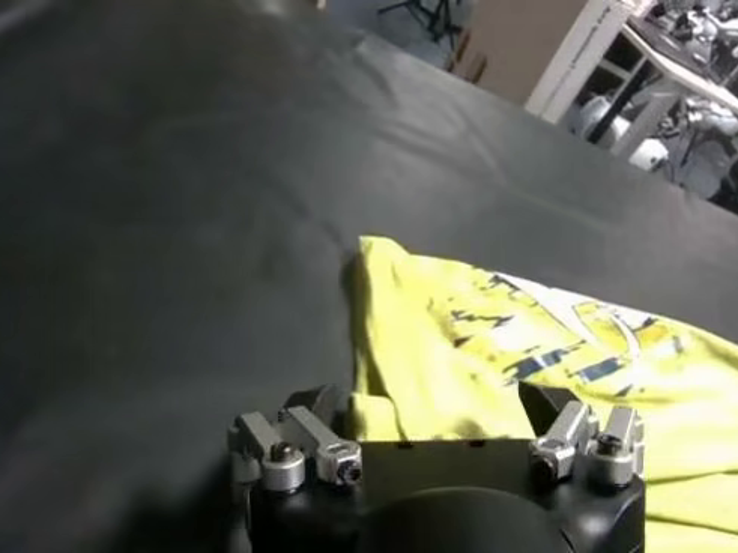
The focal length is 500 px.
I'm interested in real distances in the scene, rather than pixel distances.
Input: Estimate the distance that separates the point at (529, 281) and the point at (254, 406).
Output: Roughly 20.7 cm.
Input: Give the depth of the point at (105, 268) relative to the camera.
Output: It's roughly 23.4 cm from the lens.
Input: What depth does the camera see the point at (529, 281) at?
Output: It's about 33.5 cm away.
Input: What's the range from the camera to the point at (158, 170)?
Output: The depth is 28.7 cm.
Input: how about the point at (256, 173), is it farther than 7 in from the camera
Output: yep
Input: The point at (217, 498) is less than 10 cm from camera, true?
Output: nope
